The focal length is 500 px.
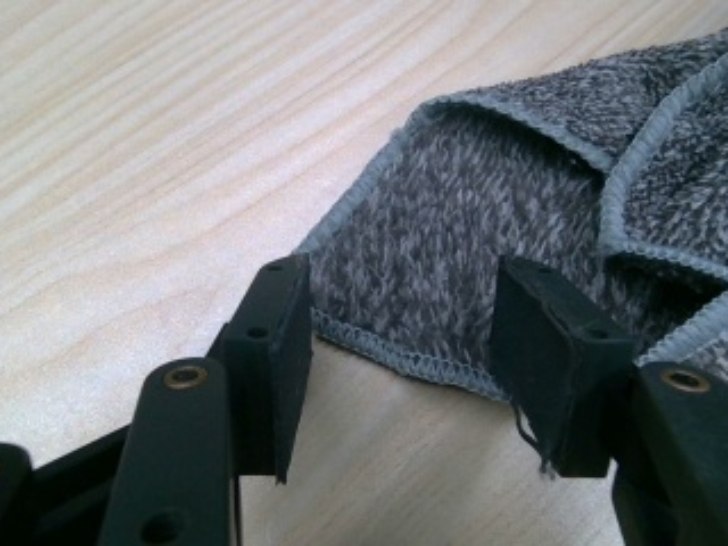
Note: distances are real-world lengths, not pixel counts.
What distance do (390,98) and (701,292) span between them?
9.5 centimetres

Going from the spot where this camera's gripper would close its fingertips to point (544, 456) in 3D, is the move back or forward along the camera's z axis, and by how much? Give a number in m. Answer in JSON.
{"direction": "back", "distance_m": 0.039}

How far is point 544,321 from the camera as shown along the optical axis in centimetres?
7.5

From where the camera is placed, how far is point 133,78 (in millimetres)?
150

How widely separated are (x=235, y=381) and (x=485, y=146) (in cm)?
8.1

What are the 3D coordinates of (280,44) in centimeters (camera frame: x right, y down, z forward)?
(-2.6, -7.3, 15.6)

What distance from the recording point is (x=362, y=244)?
0.12m

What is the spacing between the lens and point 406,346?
4.33 inches

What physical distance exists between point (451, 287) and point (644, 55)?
0.08 meters

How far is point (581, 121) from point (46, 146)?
14.1 centimetres

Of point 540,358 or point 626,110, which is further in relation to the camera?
point 626,110

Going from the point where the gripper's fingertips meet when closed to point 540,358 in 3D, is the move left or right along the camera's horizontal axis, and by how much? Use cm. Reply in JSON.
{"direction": "right", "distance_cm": 1.8}

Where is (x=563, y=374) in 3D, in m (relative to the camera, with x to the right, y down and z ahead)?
(0.028, 0.014, 0.070)

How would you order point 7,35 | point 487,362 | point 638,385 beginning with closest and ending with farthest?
1. point 638,385
2. point 487,362
3. point 7,35

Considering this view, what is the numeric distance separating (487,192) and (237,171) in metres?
0.07

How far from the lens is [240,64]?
15.3 centimetres

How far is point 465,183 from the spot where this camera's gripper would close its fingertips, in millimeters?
32

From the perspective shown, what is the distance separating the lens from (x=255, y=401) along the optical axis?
0.234ft

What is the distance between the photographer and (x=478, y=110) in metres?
0.12

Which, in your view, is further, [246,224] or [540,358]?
[246,224]

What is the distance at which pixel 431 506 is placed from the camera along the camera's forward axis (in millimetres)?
98

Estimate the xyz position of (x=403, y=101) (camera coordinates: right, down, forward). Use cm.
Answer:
(1.2, -5.1, 14.5)

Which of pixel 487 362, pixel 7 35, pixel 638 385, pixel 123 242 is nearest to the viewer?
pixel 638 385

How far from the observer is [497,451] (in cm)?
10.2

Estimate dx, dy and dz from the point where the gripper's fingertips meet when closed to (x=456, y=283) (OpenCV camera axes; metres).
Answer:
(0.010, -0.005, -0.011)

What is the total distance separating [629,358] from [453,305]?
40mm
